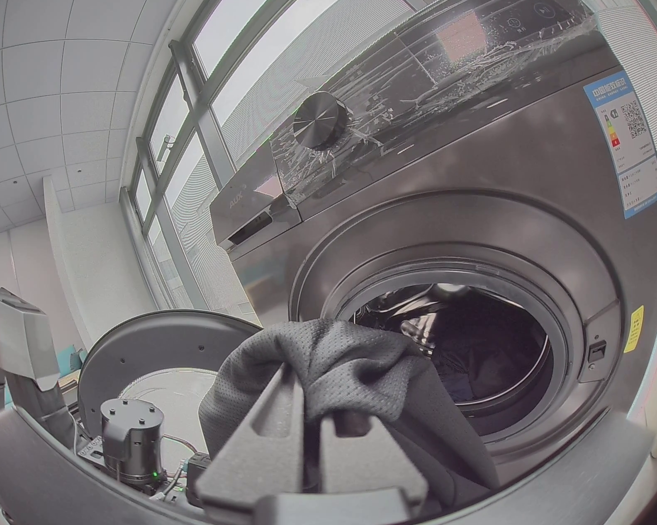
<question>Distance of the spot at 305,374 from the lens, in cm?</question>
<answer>Close to 7.2 centimeters.</answer>
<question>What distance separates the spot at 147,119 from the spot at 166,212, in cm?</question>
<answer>approx 127.1 centimeters</answer>
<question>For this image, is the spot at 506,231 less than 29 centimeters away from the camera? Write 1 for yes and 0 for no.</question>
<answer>1</answer>
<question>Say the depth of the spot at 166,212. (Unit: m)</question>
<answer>Depth: 2.167 meters.</answer>
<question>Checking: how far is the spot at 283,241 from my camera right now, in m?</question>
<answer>Looks like 0.286 meters.</answer>
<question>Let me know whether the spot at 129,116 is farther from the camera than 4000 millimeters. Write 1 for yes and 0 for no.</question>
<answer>0</answer>
